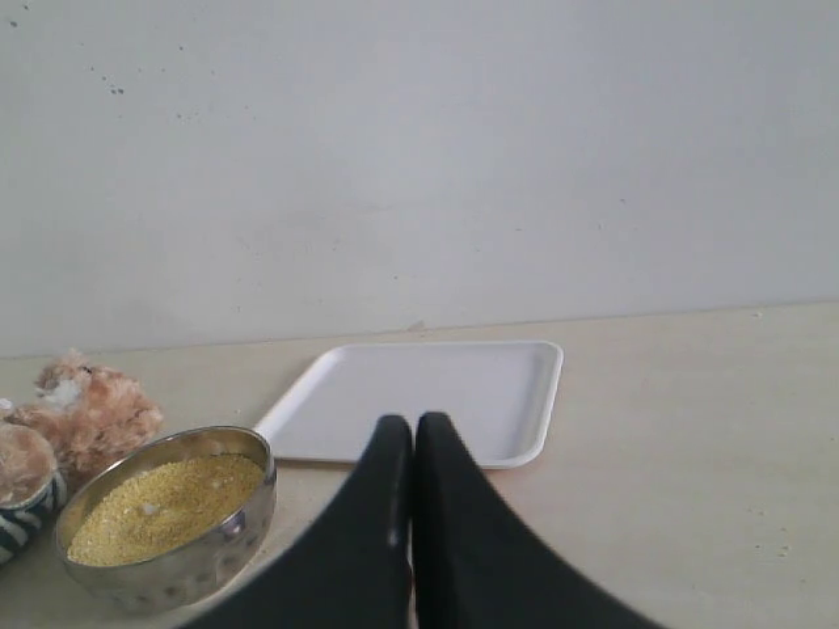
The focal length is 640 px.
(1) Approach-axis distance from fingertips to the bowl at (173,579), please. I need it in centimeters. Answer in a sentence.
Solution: In the gripper's forward direction, the gap from the tips to the bowl at (173,579) measures 19 cm.
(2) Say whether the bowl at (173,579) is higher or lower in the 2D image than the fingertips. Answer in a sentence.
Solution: The bowl at (173,579) is lower in the 2D image.
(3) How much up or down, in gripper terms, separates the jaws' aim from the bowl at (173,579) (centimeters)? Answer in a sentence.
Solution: In the gripper frame, the bowl at (173,579)'s up/down displacement from the approach line is 22 cm down.
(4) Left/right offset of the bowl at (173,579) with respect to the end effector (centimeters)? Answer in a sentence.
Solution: Taken left-right from the claw, the bowl at (173,579) is located 14 cm to the left.
